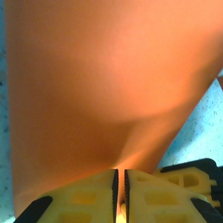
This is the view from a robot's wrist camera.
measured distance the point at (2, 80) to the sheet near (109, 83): 1.5 inches
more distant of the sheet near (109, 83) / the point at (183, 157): The point at (183, 157)
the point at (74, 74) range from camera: 2.6 inches
